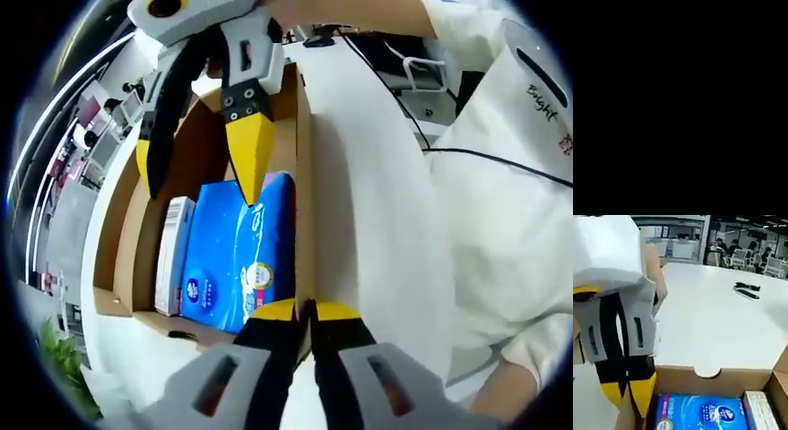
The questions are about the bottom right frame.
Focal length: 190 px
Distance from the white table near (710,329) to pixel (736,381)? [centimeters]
28.5 centimeters.
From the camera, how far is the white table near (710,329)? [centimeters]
48.0 centimeters.
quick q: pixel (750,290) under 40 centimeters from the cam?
No.
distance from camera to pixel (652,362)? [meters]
0.177 meters.
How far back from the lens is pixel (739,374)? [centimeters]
19.8 centimeters.
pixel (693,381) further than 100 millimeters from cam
Yes.
